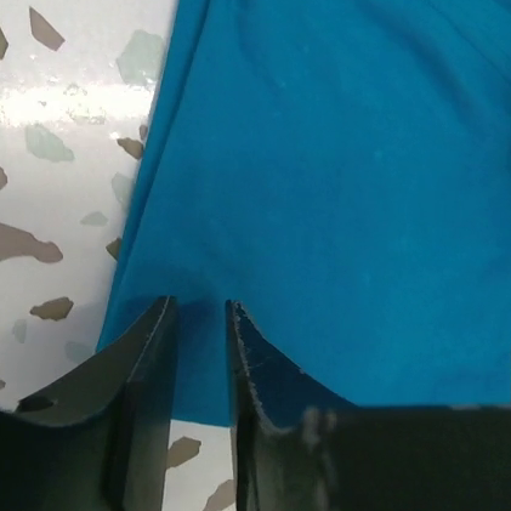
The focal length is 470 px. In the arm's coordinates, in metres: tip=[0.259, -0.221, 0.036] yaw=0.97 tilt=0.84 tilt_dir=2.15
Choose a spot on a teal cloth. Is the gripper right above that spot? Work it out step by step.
Teal cloth: pixel (335, 181)
Going straight down, the gripper lands at: (174, 293)
Error right in the image: about 0.070 m
Error up in the image: about 0.042 m
Image right, in the arm's axes = (cos(yaw), sin(yaw)) = (cos(0.97), sin(0.97)) = (0.565, 0.825)
Image up, in the arm's axes = (-sin(yaw), cos(yaw)) = (-0.825, 0.565)
Move = error right * image right + error up * image up = 0.070 * (0.565, 0.825) + 0.042 * (-0.825, 0.565) = (0.005, 0.081) m
Target = tip + move = (0.259, -0.221) + (0.005, 0.081) = (0.264, -0.140) m
Distance to move = sqrt(0.005^2 + 0.081^2) = 0.081 m
Lined up (within 0.02 m)? 0.081 >= 0.02, so no
